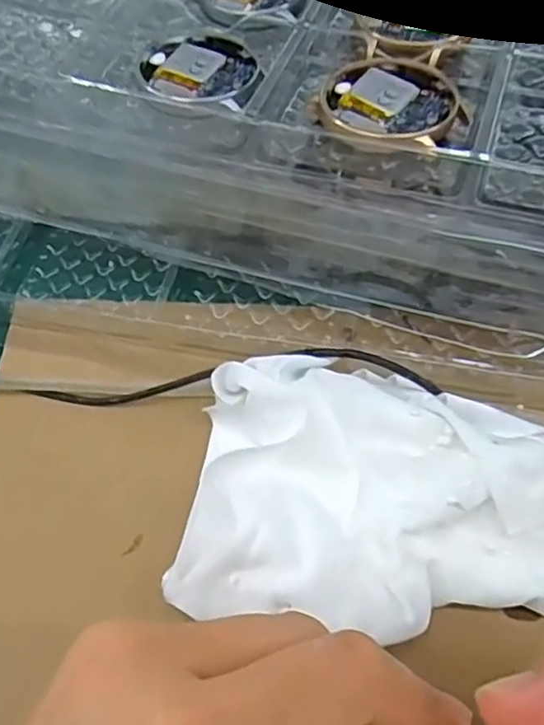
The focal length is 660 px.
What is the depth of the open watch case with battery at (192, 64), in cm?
23.7
